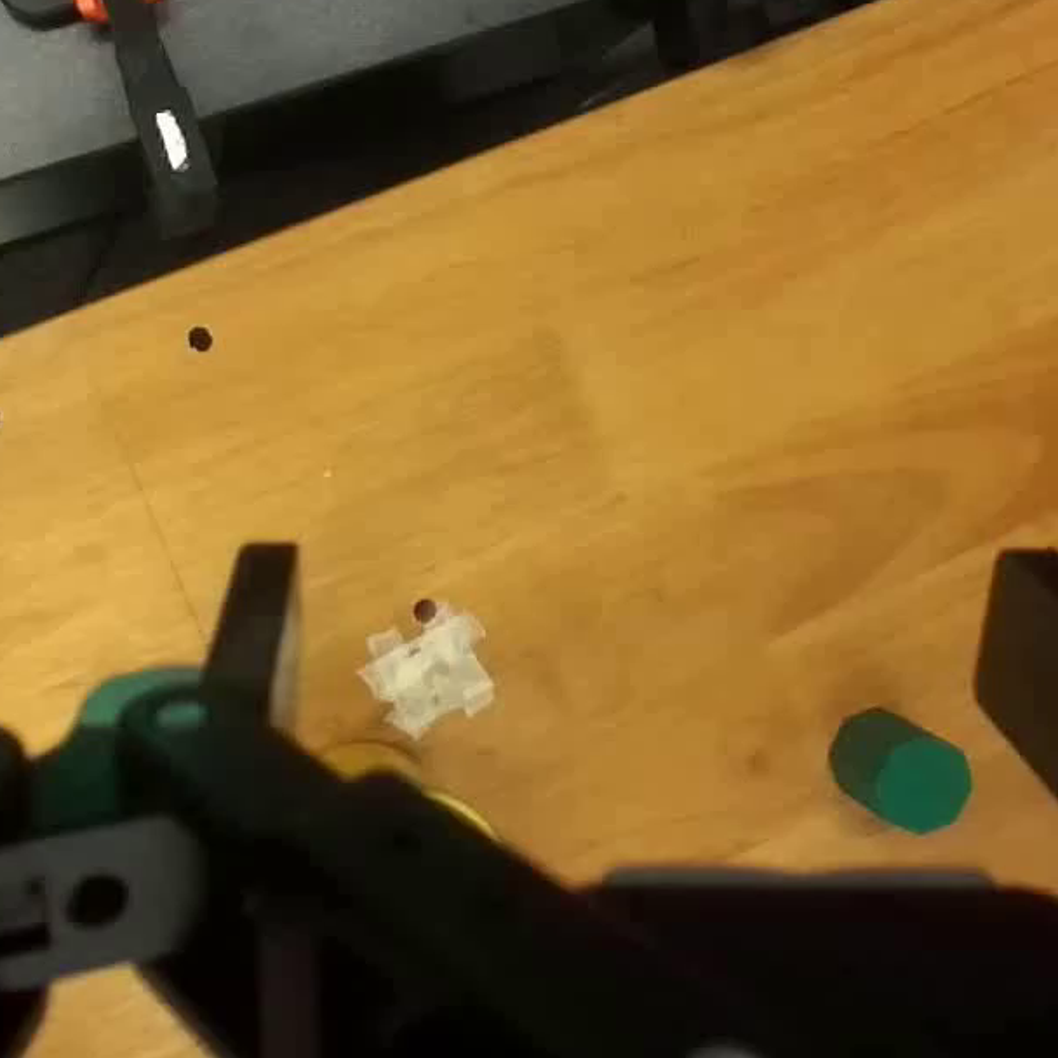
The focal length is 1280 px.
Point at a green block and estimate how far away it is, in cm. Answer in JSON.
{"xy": [900, 768], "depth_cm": 47.9}
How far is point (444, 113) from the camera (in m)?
1.197
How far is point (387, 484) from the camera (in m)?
0.478
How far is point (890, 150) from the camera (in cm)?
50.3
